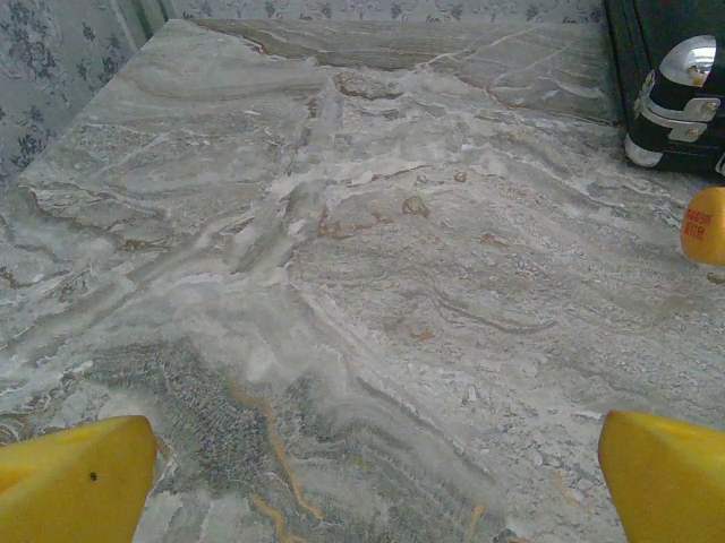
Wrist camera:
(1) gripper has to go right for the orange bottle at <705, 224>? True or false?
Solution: true
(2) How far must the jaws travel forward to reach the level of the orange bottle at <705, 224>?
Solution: ~0.092 meters
